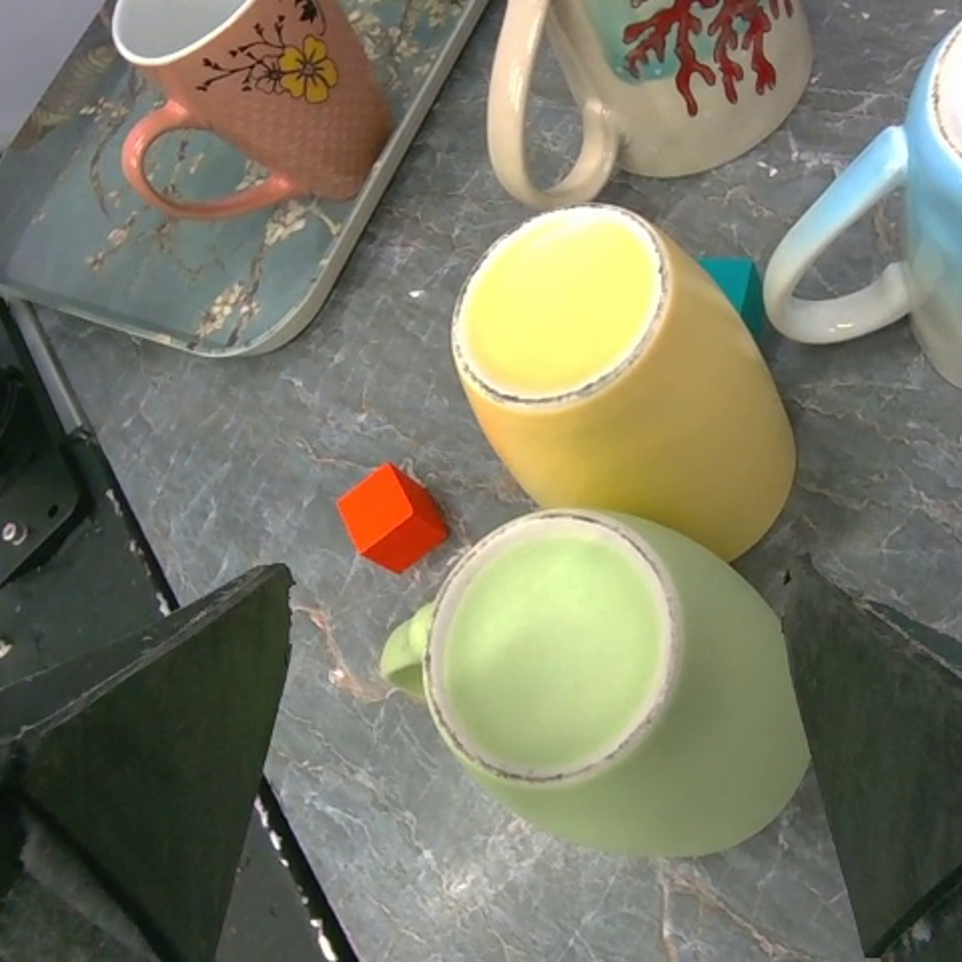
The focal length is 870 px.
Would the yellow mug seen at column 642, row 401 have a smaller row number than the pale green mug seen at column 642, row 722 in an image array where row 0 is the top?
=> yes
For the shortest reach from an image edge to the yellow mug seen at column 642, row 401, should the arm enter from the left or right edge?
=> right
